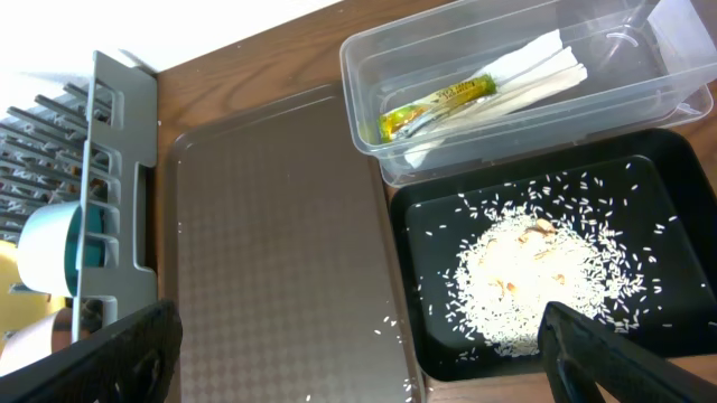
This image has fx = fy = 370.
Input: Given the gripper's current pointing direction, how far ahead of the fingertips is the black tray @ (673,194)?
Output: The black tray @ (673,194) is 23.7 cm ahead.
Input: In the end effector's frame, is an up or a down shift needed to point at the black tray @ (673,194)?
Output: Shift down.
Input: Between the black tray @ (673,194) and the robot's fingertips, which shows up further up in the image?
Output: In the image, the black tray @ (673,194) appears further up.
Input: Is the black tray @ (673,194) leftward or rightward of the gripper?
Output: The answer is right.
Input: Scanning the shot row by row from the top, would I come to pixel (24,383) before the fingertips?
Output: No.
